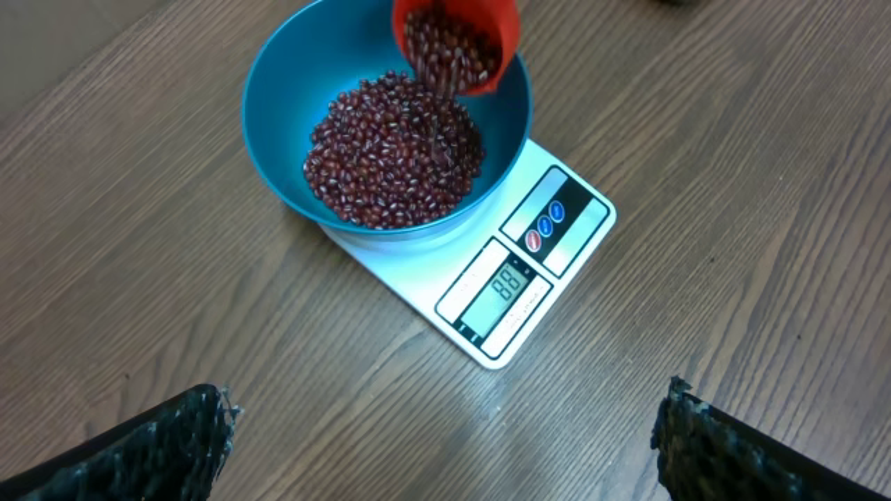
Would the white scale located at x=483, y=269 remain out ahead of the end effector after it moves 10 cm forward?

Yes.

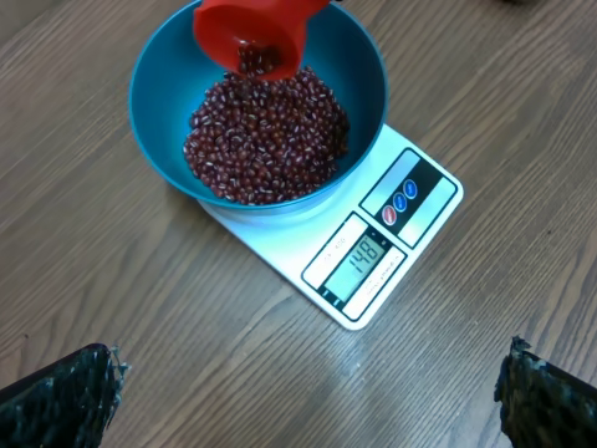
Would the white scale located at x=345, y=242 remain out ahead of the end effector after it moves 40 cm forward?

No.

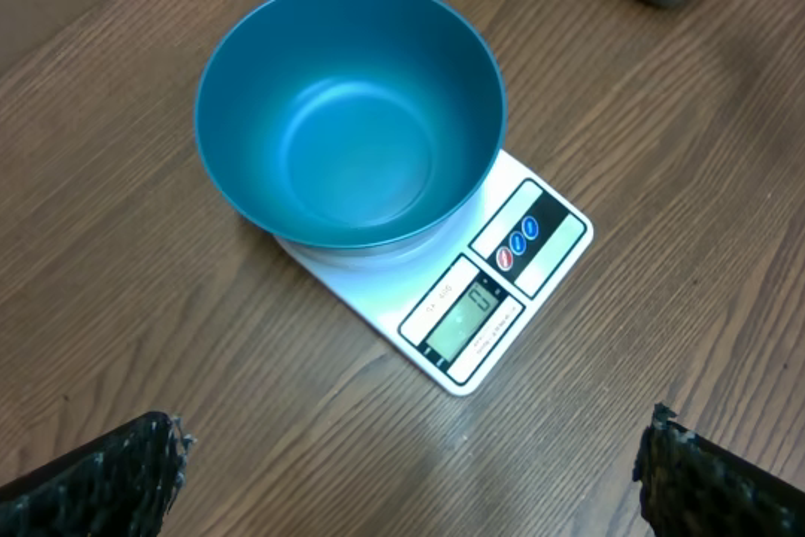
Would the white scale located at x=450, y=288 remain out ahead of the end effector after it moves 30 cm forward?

No.

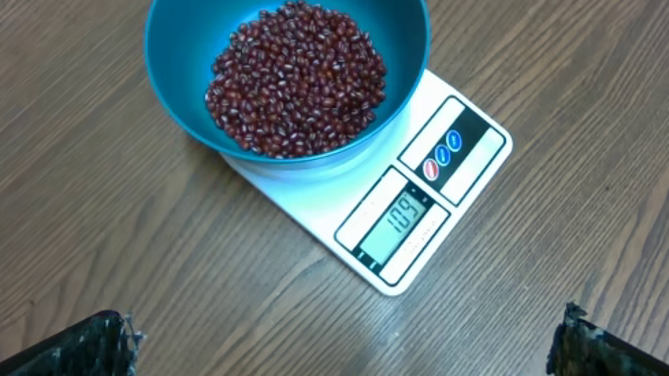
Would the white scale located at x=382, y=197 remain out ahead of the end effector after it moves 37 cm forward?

No.

